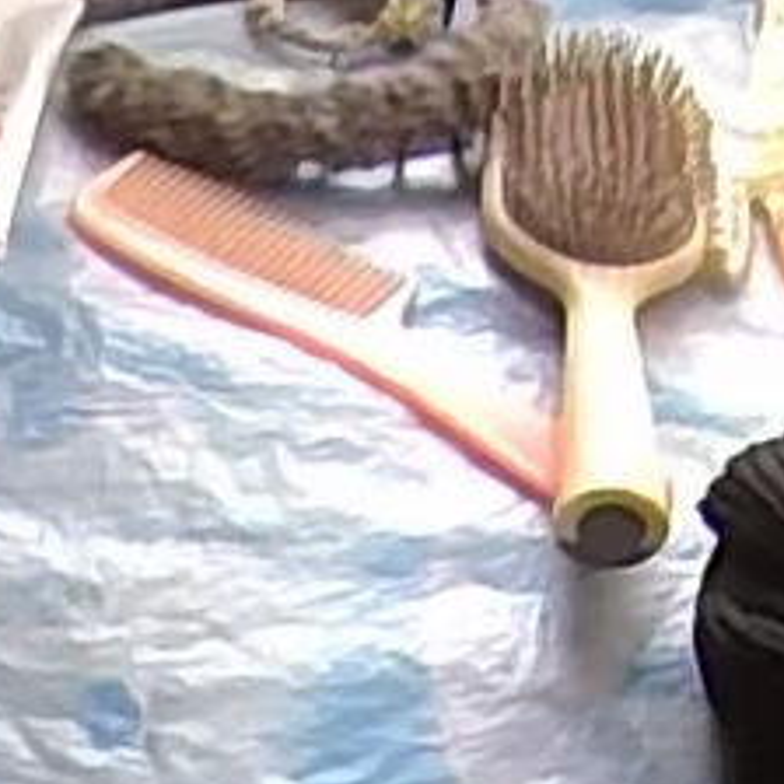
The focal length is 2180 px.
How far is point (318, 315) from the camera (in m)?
0.648
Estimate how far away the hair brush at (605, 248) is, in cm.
64.9
